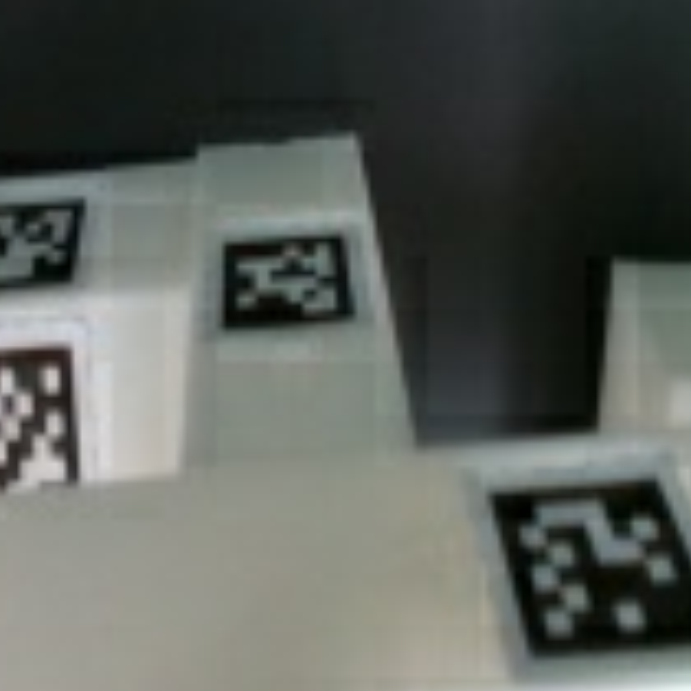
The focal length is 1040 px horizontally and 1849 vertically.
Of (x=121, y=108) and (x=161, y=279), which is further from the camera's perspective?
(x=121, y=108)

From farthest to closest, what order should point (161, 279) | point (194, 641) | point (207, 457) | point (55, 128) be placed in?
point (55, 128) → point (161, 279) → point (207, 457) → point (194, 641)

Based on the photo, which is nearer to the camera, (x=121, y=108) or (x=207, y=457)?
(x=207, y=457)

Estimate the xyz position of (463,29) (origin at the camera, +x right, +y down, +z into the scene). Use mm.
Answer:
(22, -33, 194)

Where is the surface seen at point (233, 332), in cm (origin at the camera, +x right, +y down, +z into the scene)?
(-1.6, -0.1, 15.2)

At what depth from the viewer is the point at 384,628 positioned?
0.112m

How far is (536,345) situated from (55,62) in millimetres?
98

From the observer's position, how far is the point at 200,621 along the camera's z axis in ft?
0.368

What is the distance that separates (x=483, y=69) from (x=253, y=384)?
0.072 m

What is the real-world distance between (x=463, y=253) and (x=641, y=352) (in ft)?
0.110

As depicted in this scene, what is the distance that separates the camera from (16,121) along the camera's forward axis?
18.9 centimetres

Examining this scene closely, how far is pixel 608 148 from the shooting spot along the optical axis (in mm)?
202

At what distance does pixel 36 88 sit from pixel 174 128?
0.085ft

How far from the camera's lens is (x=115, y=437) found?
17.0cm

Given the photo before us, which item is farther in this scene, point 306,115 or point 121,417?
point 306,115

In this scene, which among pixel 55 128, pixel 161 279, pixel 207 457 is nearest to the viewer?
pixel 207 457

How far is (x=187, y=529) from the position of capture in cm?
12.1

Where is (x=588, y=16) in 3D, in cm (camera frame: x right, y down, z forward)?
(4.4, -3.4, 19.6)

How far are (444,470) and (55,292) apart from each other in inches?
2.79

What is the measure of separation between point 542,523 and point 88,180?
9.9 centimetres

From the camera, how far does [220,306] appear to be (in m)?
0.157

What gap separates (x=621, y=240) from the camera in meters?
0.207

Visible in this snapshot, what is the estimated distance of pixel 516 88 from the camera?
19.7 cm
